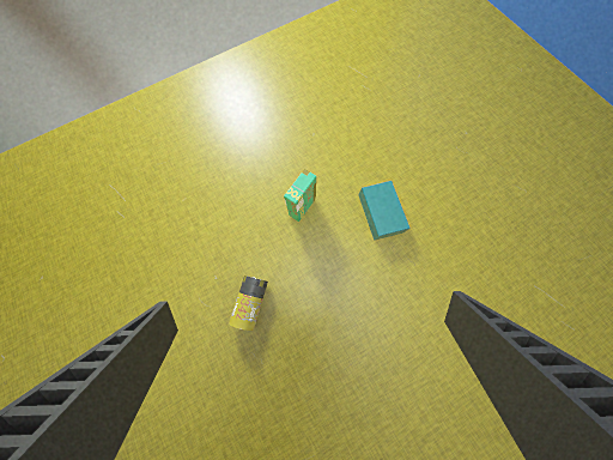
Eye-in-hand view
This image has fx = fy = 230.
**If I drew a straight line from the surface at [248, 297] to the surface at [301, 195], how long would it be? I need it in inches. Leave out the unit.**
4.5

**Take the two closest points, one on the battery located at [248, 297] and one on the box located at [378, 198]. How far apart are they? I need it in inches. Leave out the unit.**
5.0

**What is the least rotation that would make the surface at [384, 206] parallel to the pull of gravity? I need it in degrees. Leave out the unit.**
90

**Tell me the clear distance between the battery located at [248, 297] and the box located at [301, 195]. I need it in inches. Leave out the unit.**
3.0

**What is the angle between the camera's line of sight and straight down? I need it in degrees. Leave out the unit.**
15

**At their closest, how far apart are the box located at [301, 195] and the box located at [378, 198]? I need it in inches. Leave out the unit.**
2.1

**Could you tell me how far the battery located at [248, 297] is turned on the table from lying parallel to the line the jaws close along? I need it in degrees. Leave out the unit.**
73

